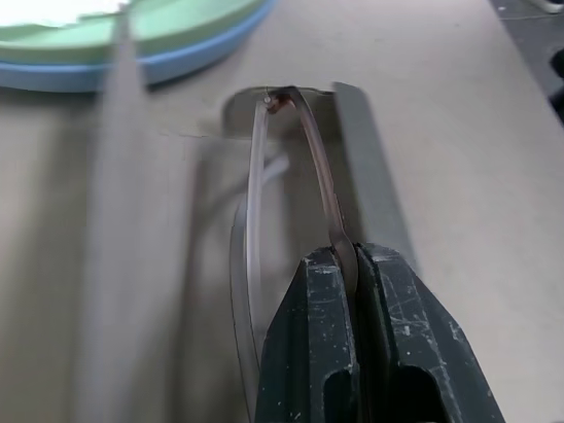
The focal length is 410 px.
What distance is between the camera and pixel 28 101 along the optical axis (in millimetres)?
159

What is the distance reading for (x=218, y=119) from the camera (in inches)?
6.62

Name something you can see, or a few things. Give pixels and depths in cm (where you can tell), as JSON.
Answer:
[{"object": "glasses", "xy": [320, 165]}, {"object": "light blue plate", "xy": [182, 62], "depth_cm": 16.2}]

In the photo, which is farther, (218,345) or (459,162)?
(459,162)

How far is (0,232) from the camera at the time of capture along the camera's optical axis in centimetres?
13.1

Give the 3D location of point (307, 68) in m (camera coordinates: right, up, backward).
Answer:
(0.012, 0.068, -0.192)

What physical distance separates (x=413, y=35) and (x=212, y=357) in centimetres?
19.9

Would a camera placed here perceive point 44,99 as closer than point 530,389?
No

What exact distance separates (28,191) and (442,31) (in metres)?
0.222

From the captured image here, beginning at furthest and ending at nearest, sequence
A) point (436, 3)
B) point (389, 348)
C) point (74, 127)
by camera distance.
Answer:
point (436, 3)
point (74, 127)
point (389, 348)

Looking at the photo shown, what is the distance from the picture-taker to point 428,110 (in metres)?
0.190

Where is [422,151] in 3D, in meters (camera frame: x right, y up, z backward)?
(0.061, 0.026, -0.172)

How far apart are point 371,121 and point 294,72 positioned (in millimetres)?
50

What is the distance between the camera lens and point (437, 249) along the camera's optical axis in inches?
5.77

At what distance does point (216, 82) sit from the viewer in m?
0.177

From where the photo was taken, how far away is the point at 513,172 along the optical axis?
6.88 inches

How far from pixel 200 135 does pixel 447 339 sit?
0.412 feet

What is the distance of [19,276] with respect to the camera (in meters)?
0.126
